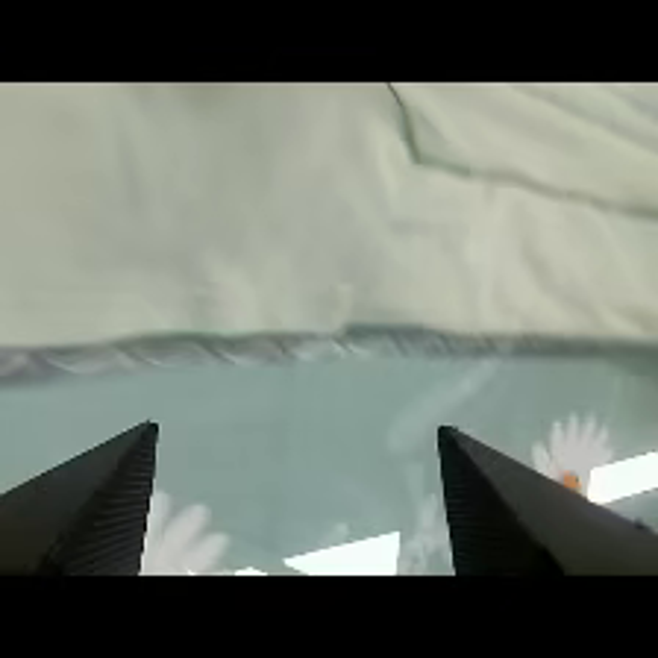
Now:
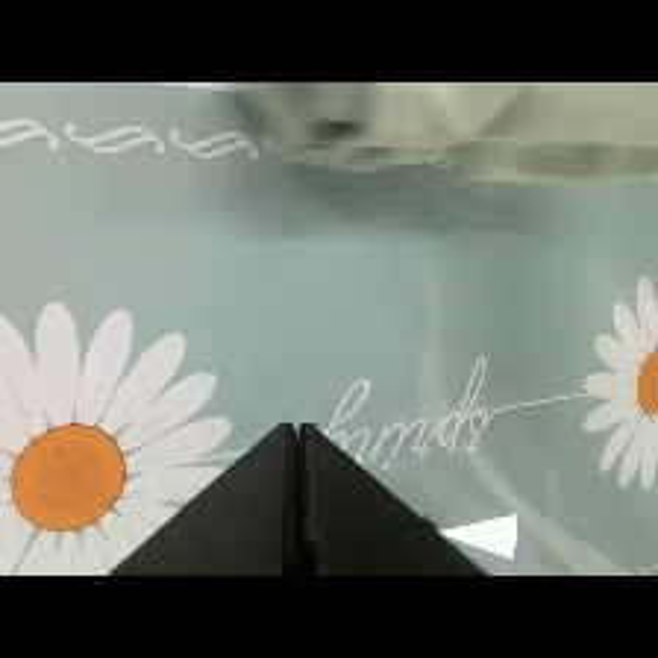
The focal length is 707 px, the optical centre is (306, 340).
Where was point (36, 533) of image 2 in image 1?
out of view
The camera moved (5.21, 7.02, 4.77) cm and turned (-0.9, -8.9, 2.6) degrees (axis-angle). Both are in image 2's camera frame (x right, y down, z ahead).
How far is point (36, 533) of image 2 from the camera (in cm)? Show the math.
Match in image 1: out of view, so can't triangulate
Estimated depth ≈ 23.6 cm
